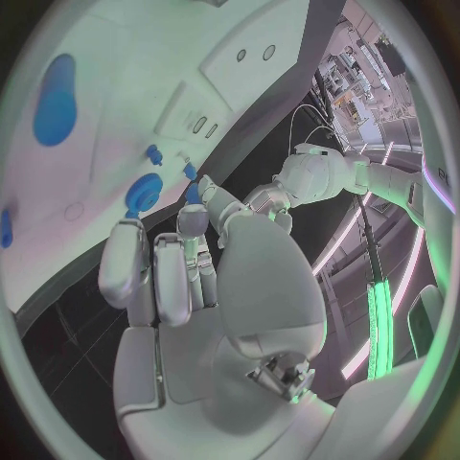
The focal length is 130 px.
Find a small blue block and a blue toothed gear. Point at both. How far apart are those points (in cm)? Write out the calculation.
Small blue block: at (191, 172), depth: about 23.2 cm
Blue toothed gear: at (146, 191), depth: about 15.8 cm
Offset across the image: about 6.3 cm
Depth offset = 23.2 - 15.8 = 7.4 cm
Total distance = sqrt(offset across the image^2 + depth offset^2) = sqrt(6.3^2 + 7.4^2) = 9.7 cm
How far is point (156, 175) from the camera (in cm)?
16.7
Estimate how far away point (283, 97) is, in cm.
26.3
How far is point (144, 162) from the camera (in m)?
0.131
